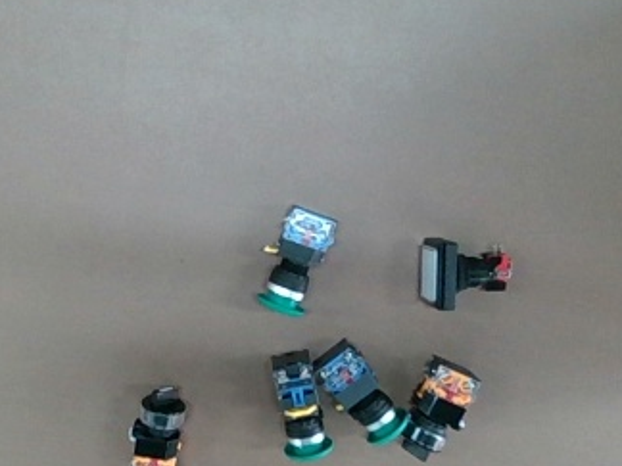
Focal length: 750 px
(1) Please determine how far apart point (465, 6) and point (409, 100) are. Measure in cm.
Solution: approximately 8 centimetres
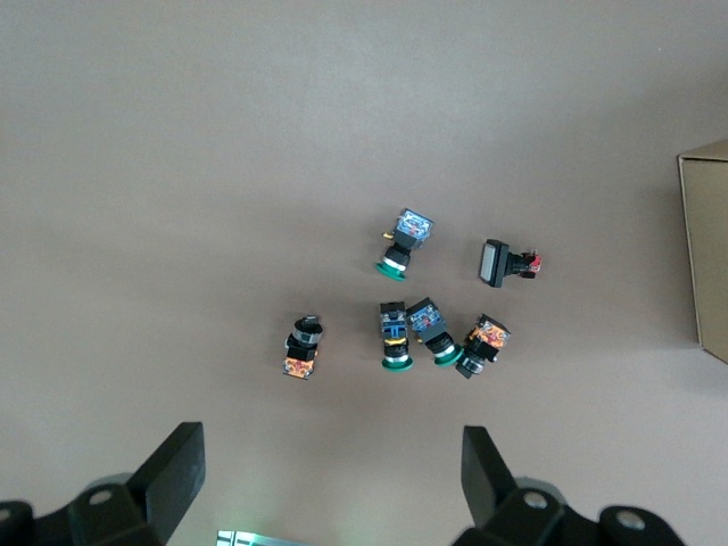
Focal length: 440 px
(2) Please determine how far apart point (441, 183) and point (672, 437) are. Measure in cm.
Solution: approximately 46 centimetres
